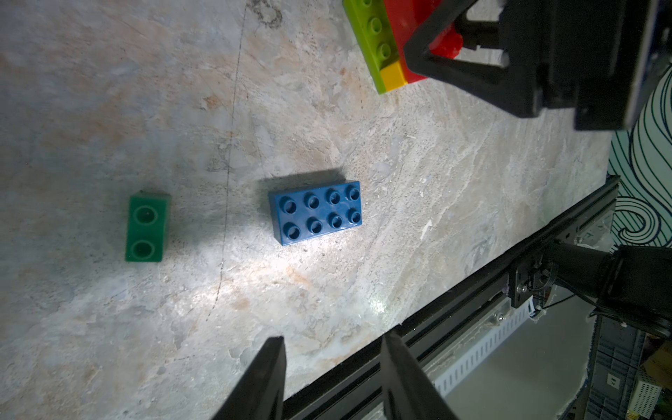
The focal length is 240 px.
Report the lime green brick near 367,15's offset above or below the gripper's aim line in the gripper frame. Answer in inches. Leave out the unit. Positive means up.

5.1

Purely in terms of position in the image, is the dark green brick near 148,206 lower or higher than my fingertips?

higher

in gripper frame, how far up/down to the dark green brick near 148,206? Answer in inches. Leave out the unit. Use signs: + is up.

1.6

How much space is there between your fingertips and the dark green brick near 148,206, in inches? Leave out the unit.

4.1

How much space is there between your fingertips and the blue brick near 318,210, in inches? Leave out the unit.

3.3

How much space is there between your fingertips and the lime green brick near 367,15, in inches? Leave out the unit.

7.5

